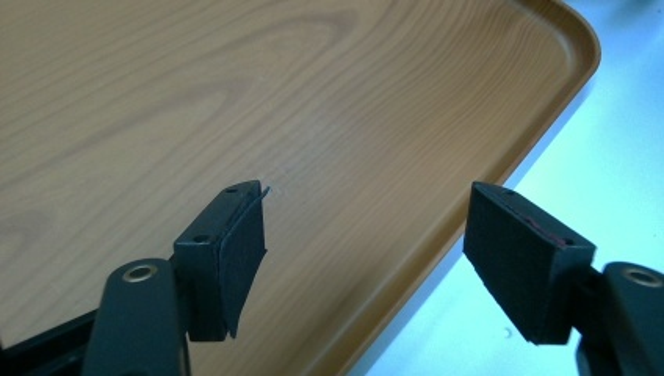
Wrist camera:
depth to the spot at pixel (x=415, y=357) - 12.6 centimetres
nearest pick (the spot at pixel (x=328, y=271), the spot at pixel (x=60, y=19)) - The spot at pixel (x=328, y=271)
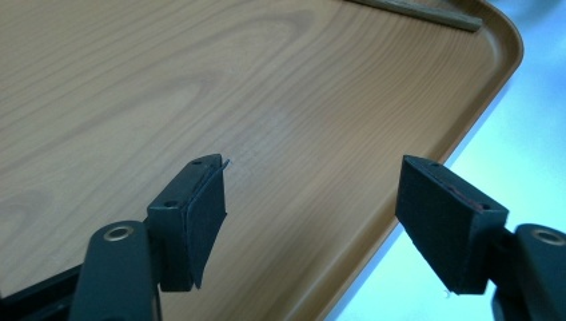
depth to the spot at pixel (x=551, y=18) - 21.2 centimetres
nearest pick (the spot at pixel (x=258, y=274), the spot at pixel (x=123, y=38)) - The spot at pixel (x=258, y=274)
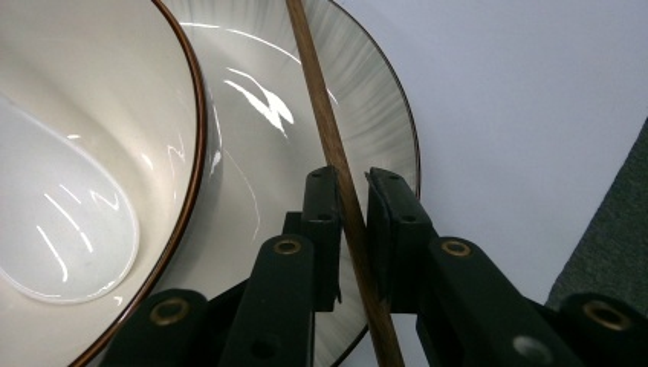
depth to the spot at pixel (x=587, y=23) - 18.3 centimetres
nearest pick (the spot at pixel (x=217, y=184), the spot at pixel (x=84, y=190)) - The spot at pixel (x=84, y=190)
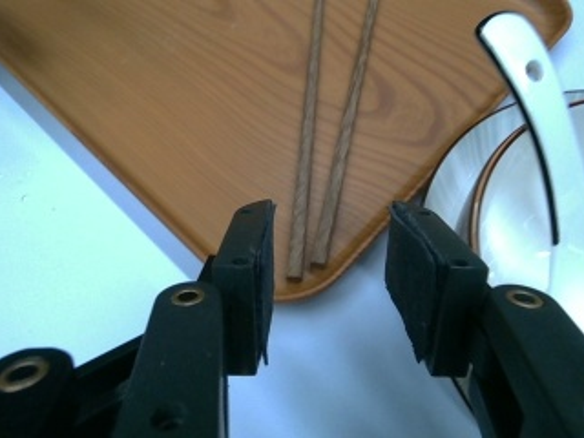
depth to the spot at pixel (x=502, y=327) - 6.5 centimetres
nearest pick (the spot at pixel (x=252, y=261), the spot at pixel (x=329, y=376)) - The spot at pixel (x=252, y=261)
